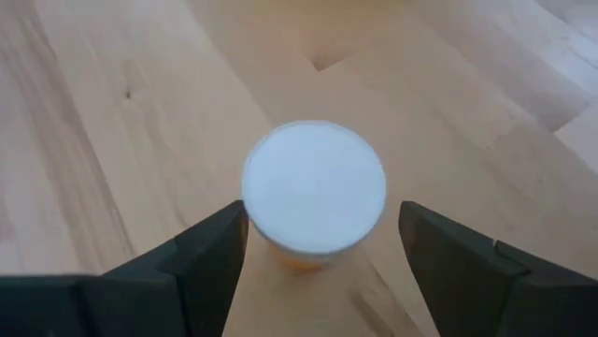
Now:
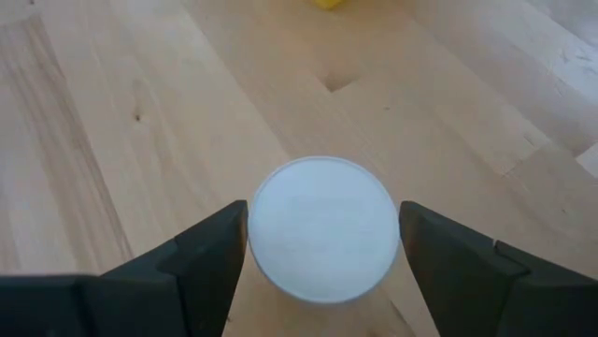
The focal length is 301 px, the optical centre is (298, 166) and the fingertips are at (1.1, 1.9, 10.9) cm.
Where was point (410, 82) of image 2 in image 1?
[396, 62]
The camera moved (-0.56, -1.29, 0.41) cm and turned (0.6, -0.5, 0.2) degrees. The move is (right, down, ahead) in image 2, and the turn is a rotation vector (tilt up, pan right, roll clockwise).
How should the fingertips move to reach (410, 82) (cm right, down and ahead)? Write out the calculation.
Same point in image 1: (396, 62)
Lens distortion: small
Corrected for the turn = (396, 62) rotated by (-0.6, 0.5, -0.2) degrees = (398, 65)
Parallax in y = 65 - 82 = -17 px
Pixels from centre = 65 - 166 = -101 px
Depth = (focal length × move down - pixels from centre × move ahead) / parallax = (301 × (-1.29) - (-101) × 0.41) / (-17) = (-388.29 - (-41.41)) / (-17) = -346.88 / (-17) = 20.4 cm
Right of the camera = (x - centre x) × depth / focal length = (410 - 298) × 20.4 / 301 = 7.6 cm
Down from the camera = (y - centre y) × depth / focal length = (82 - 166) × 20.4 / 301 = -5.7 cm
From the fingertips = (right, down, depth) - fingertips = (7.6, -5.7, 20.4) - (1.1, 1.9, 10.9) = (6.5, -7.6, 9.5) cm
Between the fingers? no
